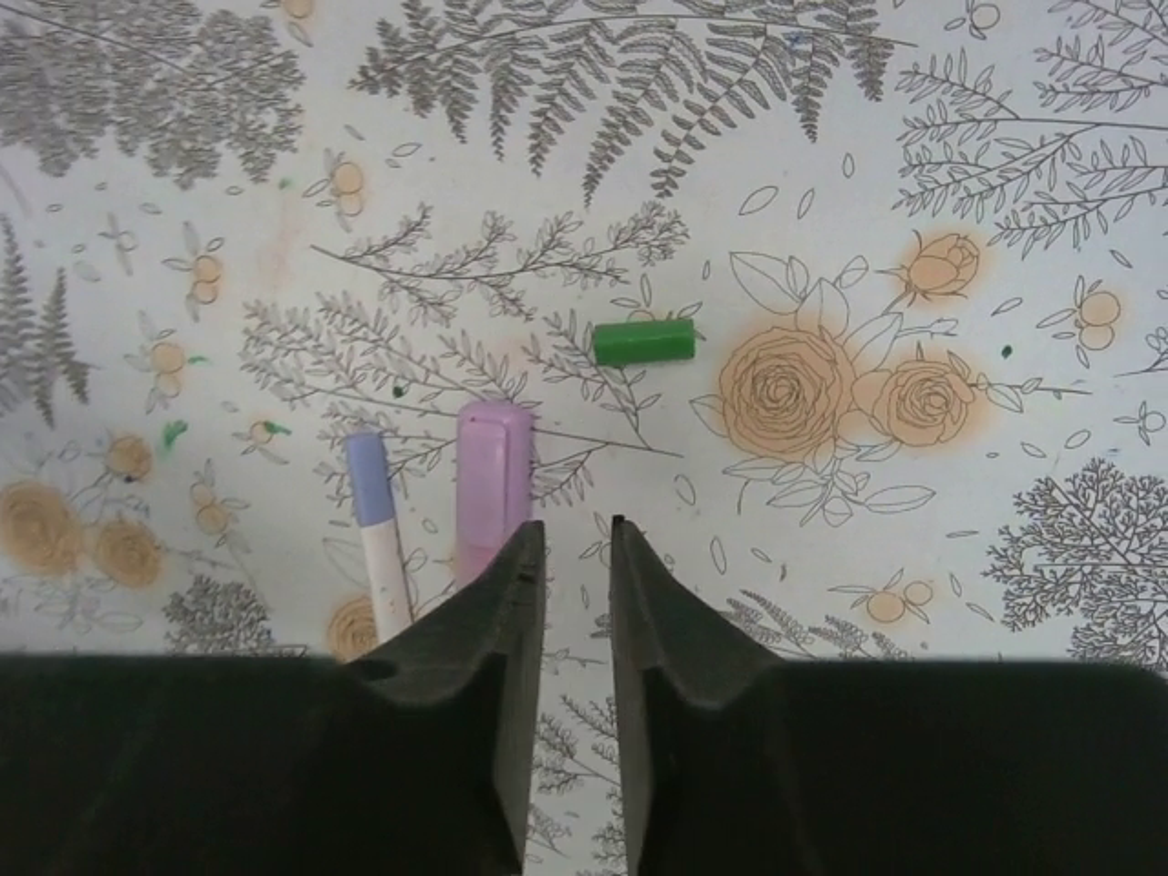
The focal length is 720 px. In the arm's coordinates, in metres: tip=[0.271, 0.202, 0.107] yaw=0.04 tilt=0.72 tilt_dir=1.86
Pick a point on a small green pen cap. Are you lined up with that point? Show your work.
Small green pen cap: pixel (663, 338)
Going straight down, the gripper lands at: (638, 458)
Gap right in the image ≈ 0.009 m
Gap up in the image ≈ 0.039 m
Image right, in the arm's axes = (cos(yaw), sin(yaw)) = (cos(0.04), sin(0.04)) = (0.999, 0.040)
Image up, in the arm's axes = (-sin(yaw), cos(yaw)) = (-0.040, 0.999)
Move = gap right * image right + gap up * image up = 0.009 * (0.999, 0.040) + 0.039 * (-0.040, 0.999) = (0.007, 0.039) m
Goal = tip + move = (0.271, 0.202) + (0.007, 0.039) = (0.278, 0.241) m
Distance to move = sqrt(0.007^2 + 0.039^2) = 0.040 m
Lined up (within 0.02 m)? 0.040 >= 0.02, so no
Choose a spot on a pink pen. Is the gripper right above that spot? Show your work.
Pink pen: pixel (493, 482)
Going straight down, the gripper lands at: (638, 458)
Gap right in the image ≈ -0.042 m
Gap up in the image ≈ -0.005 m
Image right, in the arm's axes = (cos(yaw), sin(yaw)) = (cos(0.04), sin(0.04)) = (0.999, 0.040)
Image up, in the arm's axes = (-sin(yaw), cos(yaw)) = (-0.040, 0.999)
Move = gap right * image right + gap up * image up = -0.042 * (0.999, 0.040) + (-0.005) * (-0.040, 0.999) = (-0.042, -0.007) m
Goal = tip + move = (0.271, 0.202) + (-0.042, -0.007) = (0.229, 0.195) m
Distance to move = sqrt((-0.042)^2 + (-0.007)^2) = 0.043 m
Lined up (within 0.02 m)? 0.043 >= 0.02, so no
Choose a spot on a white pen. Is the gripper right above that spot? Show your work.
White pen: pixel (375, 510)
Going straight down, the gripper lands at: (638, 458)
Gap right in the image ≈ -0.088 m
Gap up in the image ≈ -0.019 m
Image right, in the arm's axes = (cos(yaw), sin(yaw)) = (cos(0.04), sin(0.04)) = (0.999, 0.040)
Image up, in the arm's axes = (-sin(yaw), cos(yaw)) = (-0.040, 0.999)
Move = gap right * image right + gap up * image up = -0.088 * (0.999, 0.040) + (-0.019) * (-0.040, 0.999) = (-0.087, -0.023) m
Goal = tip + move = (0.271, 0.202) + (-0.087, -0.023) = (0.184, 0.179) m
Distance to move = sqrt((-0.087)^2 + (-0.023)^2) = 0.090 m
Lined up (within 0.02 m)? 0.090 >= 0.02, so no
